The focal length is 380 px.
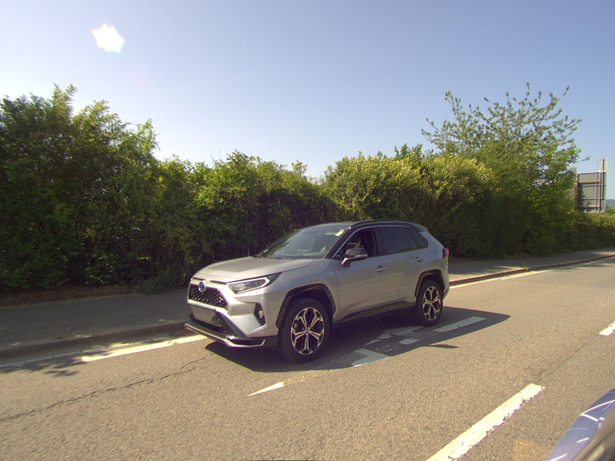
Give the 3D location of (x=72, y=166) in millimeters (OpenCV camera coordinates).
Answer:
(-4524, -1189, 7077)

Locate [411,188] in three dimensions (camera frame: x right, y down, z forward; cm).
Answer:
(399, -157, 1504)

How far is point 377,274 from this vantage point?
17.4 feet

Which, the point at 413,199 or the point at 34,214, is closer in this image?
the point at 34,214

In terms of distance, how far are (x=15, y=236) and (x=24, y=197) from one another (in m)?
0.73

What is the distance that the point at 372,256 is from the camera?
5.07 meters

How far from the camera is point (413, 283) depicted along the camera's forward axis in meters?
5.96

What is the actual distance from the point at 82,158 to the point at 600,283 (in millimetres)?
14170

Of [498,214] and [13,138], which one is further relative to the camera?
[498,214]

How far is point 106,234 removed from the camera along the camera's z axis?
25.8ft

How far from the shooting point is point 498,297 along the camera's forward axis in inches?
434

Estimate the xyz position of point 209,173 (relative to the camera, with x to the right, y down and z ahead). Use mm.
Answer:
(-2508, -1406, 9578)

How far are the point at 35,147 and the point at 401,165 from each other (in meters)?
11.7

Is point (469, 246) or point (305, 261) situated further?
point (469, 246)

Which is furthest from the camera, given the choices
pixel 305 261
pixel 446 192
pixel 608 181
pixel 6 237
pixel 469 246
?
pixel 608 181

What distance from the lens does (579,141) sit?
961 inches

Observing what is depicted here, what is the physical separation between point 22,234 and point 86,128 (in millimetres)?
2252

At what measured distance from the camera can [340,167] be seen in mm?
14496

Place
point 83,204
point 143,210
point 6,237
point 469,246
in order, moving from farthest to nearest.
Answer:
point 469,246
point 143,210
point 83,204
point 6,237

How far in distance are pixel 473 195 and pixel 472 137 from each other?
1021 cm

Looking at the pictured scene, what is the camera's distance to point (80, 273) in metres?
7.60

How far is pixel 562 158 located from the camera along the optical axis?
22.3 metres

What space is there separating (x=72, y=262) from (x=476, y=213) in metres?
16.2
